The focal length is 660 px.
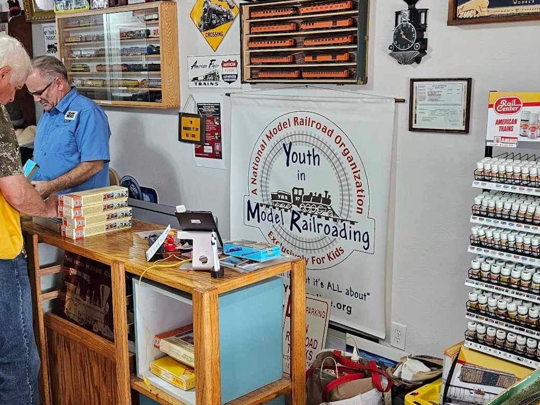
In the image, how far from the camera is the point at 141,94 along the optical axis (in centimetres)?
450

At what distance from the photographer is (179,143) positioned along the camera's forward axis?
177 inches

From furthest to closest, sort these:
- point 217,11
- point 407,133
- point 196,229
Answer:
point 217,11, point 407,133, point 196,229

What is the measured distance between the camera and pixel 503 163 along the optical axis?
2580 millimetres

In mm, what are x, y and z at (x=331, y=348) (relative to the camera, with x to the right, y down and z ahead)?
(346, 828, 3772)

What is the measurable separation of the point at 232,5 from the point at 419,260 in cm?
186

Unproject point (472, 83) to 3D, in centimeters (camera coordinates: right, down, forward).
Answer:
(89, -53, 301)

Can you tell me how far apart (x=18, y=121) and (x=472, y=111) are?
3747mm

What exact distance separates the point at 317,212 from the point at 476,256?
96cm

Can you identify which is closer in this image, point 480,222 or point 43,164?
point 480,222

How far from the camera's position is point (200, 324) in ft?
7.19

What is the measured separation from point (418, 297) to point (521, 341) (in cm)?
74

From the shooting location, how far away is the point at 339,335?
146 inches

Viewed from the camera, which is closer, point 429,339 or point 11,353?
point 11,353

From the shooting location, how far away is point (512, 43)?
2871 millimetres

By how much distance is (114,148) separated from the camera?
16.6 feet

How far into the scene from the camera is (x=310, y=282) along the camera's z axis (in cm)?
381

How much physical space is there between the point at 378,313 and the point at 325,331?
351 millimetres

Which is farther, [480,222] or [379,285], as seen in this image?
[379,285]

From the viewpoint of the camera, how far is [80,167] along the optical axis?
3.45 m

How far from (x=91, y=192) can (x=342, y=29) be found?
1.49m

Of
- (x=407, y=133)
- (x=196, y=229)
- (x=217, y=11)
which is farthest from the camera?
(x=217, y=11)

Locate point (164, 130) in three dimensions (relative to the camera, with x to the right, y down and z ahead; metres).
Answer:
(-0.74, -0.50, 4.60)
